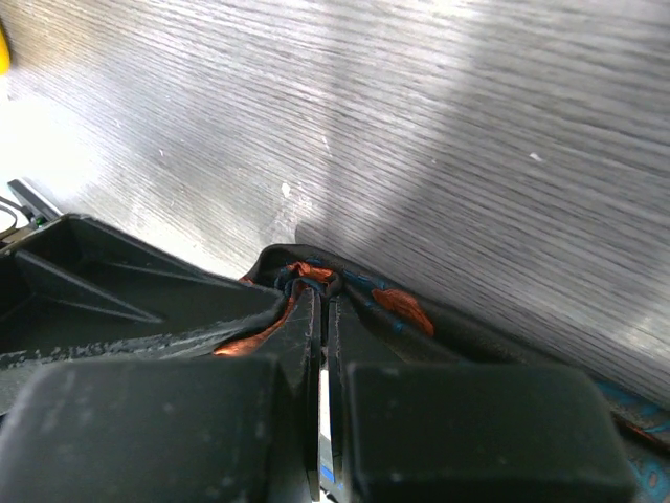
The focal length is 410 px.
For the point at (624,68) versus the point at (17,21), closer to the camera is the point at (624,68).
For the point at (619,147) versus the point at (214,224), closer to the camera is the point at (619,147).
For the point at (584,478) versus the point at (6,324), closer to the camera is the point at (584,478).
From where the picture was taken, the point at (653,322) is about 8 centimetres away.
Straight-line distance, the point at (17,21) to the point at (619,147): 27 centimetres.
